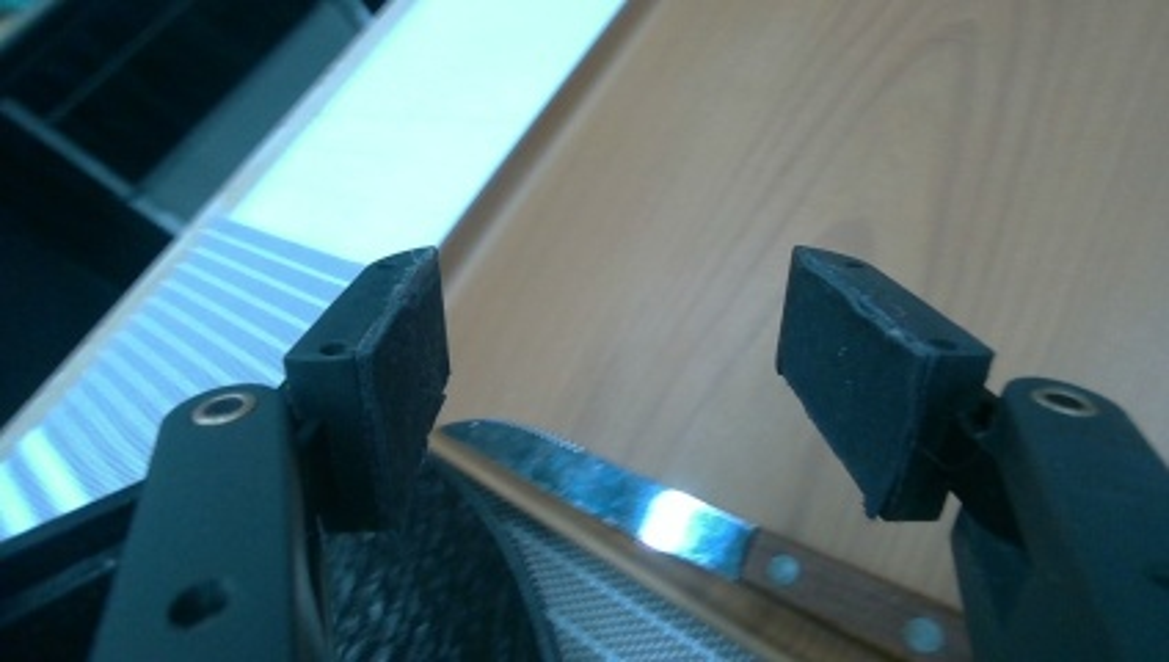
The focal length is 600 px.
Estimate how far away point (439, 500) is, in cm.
16.3
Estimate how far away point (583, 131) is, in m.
0.26
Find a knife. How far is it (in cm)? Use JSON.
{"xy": [911, 627], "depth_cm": 11.5}
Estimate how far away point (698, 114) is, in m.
0.23
